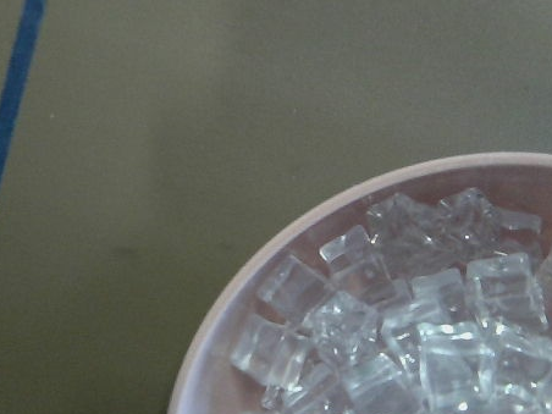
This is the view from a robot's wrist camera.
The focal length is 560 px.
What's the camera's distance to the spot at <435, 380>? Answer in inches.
Roughly 8.1 inches
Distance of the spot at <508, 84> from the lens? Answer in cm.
Roughly 25.3 centimeters
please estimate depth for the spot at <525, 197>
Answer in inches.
Roughly 7.9 inches
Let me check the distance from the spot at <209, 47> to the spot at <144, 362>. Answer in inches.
Roughly 6.0 inches
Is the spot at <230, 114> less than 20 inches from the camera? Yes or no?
Yes
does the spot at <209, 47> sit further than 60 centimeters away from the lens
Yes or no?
No
